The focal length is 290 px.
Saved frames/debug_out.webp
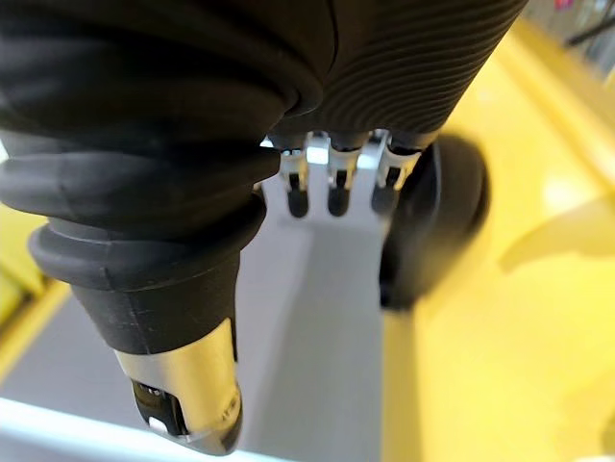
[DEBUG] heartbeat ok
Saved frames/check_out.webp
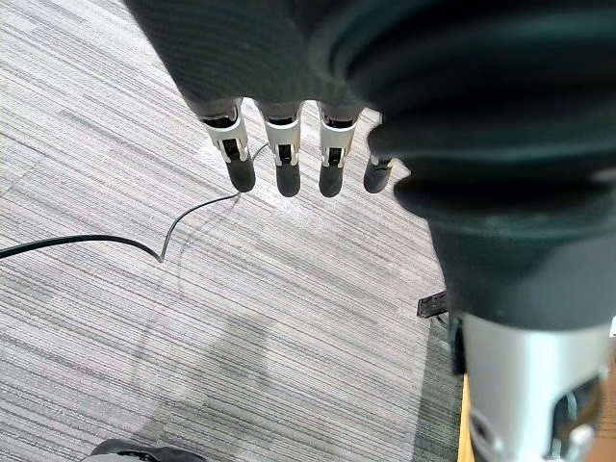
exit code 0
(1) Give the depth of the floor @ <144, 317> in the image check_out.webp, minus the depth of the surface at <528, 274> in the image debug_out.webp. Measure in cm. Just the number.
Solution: 37
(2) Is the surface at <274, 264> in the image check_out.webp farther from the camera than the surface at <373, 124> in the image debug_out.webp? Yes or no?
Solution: Yes
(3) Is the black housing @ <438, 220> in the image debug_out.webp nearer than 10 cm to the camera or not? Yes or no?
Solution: No
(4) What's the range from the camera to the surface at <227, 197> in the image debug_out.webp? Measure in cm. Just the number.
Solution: 6
